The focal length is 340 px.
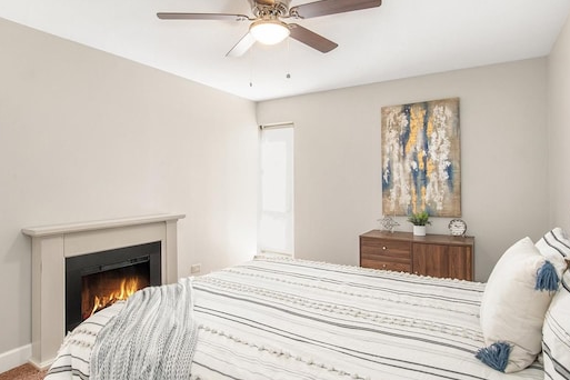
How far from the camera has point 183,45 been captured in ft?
9.54

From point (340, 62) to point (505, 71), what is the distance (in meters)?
1.68

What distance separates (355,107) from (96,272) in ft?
11.0

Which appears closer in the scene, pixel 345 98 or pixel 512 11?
pixel 512 11

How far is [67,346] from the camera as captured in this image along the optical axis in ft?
5.27

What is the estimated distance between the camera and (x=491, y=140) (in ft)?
11.5

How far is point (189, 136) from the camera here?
3936 millimetres

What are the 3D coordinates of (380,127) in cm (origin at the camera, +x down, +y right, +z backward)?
(-77, 116, -408)

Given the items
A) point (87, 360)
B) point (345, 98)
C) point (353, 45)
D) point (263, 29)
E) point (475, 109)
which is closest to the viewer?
point (87, 360)

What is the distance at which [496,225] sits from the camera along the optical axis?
3.50 metres

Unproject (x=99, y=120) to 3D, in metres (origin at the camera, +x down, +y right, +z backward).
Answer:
(-0.64, -1.69, -3.05)

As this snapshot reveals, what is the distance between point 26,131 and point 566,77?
4.10m

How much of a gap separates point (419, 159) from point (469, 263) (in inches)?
48.3

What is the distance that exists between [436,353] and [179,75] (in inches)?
140

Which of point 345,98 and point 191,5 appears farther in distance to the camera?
point 345,98

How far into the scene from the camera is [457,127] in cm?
363

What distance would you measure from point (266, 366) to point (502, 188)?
3.25 metres

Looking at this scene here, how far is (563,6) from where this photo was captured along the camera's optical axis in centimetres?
228

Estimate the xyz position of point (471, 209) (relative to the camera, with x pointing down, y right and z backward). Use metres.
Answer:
(0.20, 1.99, -3.61)

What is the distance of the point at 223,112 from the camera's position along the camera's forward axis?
4.42 m

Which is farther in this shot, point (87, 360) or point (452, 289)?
point (452, 289)

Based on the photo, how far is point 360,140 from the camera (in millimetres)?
4228

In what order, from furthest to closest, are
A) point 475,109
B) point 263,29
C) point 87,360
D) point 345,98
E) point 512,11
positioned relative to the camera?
point 345,98, point 475,109, point 512,11, point 263,29, point 87,360
